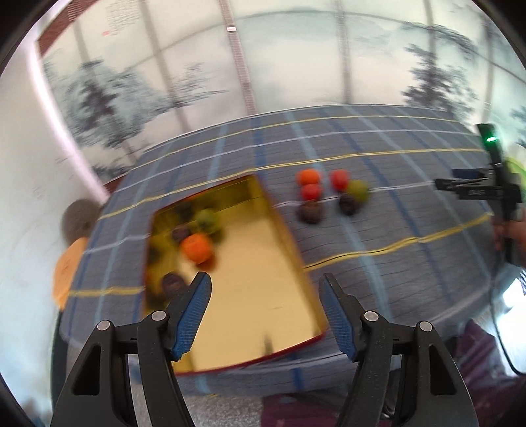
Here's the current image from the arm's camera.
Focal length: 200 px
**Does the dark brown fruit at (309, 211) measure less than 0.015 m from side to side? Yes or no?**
no

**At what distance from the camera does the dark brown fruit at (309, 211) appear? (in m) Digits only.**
0.262

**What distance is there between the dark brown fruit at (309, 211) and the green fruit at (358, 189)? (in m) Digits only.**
0.079

